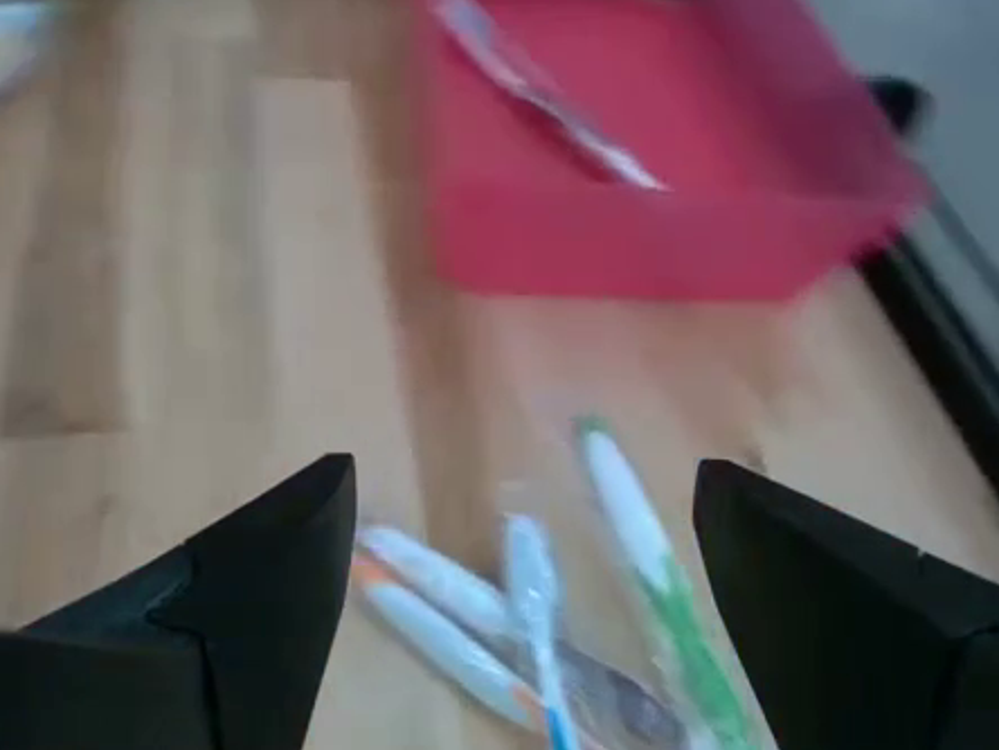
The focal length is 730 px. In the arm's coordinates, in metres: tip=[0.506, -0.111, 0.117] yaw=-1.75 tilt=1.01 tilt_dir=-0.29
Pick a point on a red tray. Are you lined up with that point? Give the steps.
Red tray: pixel (676, 41)
Going straight down, the gripper lands at: (418, 682)
Error right in the picture ≈ 0.136 m
Error up in the picture ≈ 0.352 m
Picture right, in the arm's axes = (cos(yaw), sin(yaw)) = (cos(-1.75), sin(-1.75)) = (-0.178, -0.984)
Picture up, in the arm's axes = (-sin(yaw), cos(yaw)) = (0.984, -0.178)
Move = error right × picture right + error up × picture up = 0.136 × (-0.178, -0.984) + 0.352 × (0.984, -0.178) = (0.322, -0.196) m
Goal = tip + move = (0.506, -0.111) + (0.322, -0.196) = (0.828, -0.307) m
Length of the move = √(0.322² + (-0.196)²) = 0.377 m
Lined up (within 0.02 m)? 0.377 ≥ 0.02, so no
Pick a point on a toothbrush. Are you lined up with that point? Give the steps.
Toothbrush: pixel (691, 670)
Going straight down, the gripper lands at: (418, 682)
Error right in the picture ≈ 0.081 m
Error up in the picture ≈ 0.006 m
Picture right, in the arm's axes = (cos(yaw), sin(yaw)) = (cos(-1.75), sin(-1.75)) = (-0.178, -0.984)
Picture up, in the arm's axes = (-sin(yaw), cos(yaw)) = (0.984, -0.178)
Move = error right × picture right + error up × picture up = 0.081 × (-0.178, -0.984) + 0.006 × (0.984, -0.178) = (-0.009, -0.081) m
Goal = tip + move = (0.506, -0.111) + (-0.009, -0.081) = (0.497, -0.192) m
Length of the move = √((-0.009)² + (-0.081)²) = 0.081 m
Lined up (within 0.02 m)? 0.081 ≥ 0.02, so no
